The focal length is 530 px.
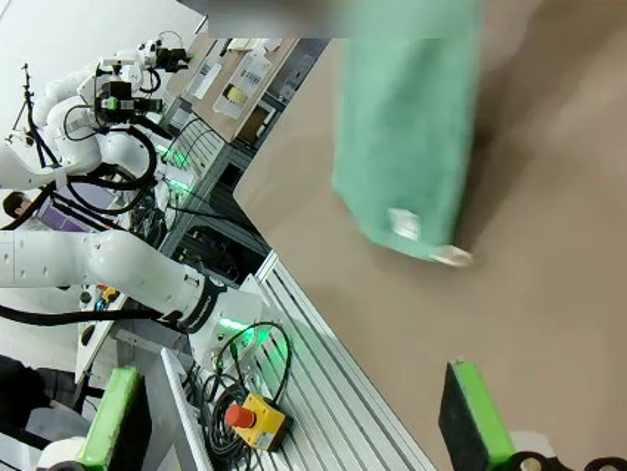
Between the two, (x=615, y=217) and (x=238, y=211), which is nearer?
(x=615, y=217)

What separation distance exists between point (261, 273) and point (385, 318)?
65.7 centimetres

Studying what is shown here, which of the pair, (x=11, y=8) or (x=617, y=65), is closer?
(x=617, y=65)

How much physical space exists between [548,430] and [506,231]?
0.22m

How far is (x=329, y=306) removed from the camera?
72.3cm

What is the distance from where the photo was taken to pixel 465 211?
1.957 ft

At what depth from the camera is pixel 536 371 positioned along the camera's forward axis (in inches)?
16.85

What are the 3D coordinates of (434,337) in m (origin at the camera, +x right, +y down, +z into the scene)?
(0.127, 0.106, 0.546)

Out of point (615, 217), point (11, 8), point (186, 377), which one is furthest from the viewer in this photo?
point (11, 8)

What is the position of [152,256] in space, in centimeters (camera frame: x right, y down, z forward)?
(-31.5, 4.1, 101.8)

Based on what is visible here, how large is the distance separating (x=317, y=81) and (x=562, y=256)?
32.02 inches

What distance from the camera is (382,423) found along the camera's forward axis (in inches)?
28.48

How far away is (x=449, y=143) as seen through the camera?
21.93 inches

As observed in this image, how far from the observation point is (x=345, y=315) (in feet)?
2.24

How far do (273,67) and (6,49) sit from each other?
3.66m

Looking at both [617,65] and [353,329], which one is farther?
[353,329]

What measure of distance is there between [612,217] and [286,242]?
1.883 feet

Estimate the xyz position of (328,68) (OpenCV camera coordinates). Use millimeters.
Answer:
(35, -367, 1140)

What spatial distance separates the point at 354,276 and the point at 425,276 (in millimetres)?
132

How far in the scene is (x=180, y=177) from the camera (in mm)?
2306

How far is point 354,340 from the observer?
2.113 ft

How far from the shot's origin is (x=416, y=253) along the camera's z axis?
594mm

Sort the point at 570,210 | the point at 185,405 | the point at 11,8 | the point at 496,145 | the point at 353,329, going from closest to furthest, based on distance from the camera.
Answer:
the point at 570,210 < the point at 496,145 < the point at 353,329 < the point at 185,405 < the point at 11,8
